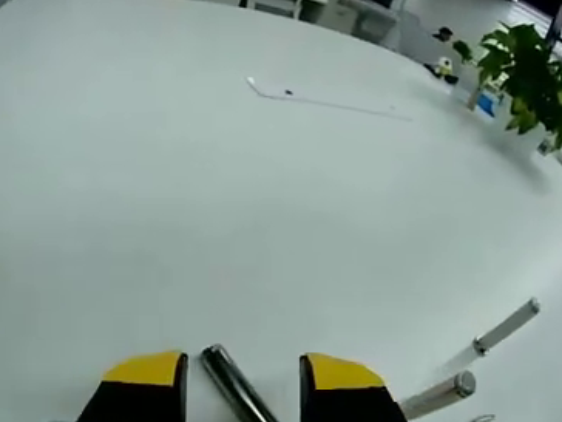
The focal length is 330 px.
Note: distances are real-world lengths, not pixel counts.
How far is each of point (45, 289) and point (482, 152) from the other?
0.702 metres

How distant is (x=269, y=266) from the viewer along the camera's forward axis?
0.189 meters

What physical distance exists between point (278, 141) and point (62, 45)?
325 mm

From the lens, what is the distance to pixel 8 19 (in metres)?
0.360

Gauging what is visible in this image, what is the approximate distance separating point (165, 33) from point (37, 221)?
421 mm

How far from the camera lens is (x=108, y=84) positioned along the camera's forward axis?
278 millimetres

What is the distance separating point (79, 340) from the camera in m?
0.118

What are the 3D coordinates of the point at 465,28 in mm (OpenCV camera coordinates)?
(3718, -3509, 4932)

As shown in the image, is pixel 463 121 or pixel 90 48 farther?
pixel 463 121

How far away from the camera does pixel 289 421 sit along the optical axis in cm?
12.7

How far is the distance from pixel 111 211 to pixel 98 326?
0.075 m

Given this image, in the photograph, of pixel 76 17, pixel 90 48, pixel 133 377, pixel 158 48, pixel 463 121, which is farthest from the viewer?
pixel 463 121

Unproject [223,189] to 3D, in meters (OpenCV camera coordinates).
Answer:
(-0.040, -0.015, 0.224)

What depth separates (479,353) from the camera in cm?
19.2

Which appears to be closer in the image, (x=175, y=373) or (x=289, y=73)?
(x=175, y=373)

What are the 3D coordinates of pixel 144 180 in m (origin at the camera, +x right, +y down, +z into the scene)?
(-0.091, -0.021, 0.203)

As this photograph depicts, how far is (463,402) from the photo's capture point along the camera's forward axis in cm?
15.9

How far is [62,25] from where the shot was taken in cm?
37.9

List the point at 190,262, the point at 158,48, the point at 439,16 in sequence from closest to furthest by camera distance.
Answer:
the point at 190,262 → the point at 158,48 → the point at 439,16

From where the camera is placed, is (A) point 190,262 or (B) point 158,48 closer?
(A) point 190,262

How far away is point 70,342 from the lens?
11.5cm

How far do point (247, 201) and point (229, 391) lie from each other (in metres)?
0.130

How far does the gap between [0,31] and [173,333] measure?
552mm
